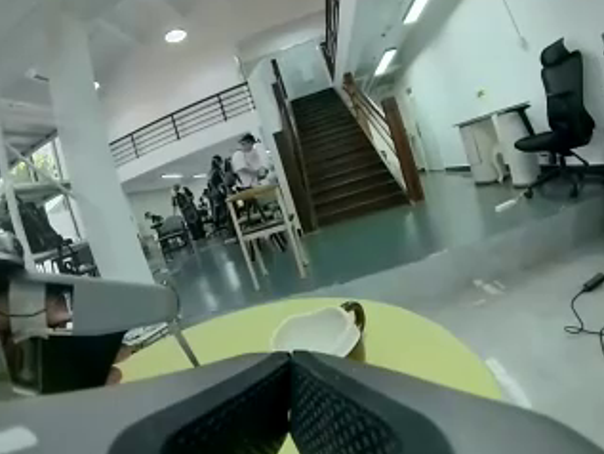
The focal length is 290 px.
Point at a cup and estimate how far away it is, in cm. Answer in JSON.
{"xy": [317, 330], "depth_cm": 29.6}
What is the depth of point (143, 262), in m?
1.746
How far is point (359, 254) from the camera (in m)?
2.006
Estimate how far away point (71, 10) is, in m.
1.480
